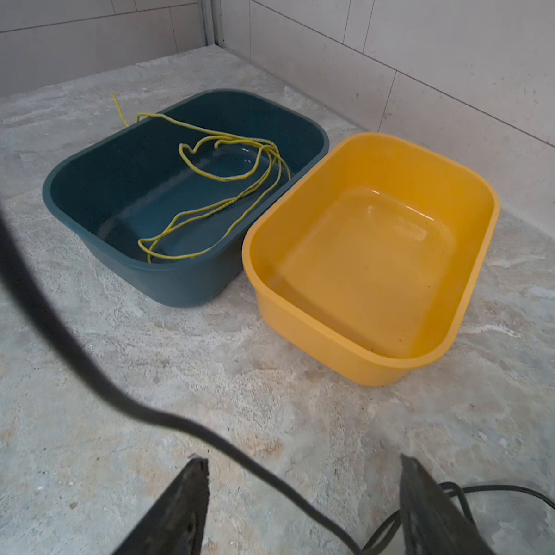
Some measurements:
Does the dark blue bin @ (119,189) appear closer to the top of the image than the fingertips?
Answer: Yes
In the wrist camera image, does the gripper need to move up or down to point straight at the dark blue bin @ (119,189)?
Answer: up
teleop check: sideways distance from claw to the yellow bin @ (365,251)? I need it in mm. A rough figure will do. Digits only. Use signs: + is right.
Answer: 70
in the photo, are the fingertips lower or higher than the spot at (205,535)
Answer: Higher
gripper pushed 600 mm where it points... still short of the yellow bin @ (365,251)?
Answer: No
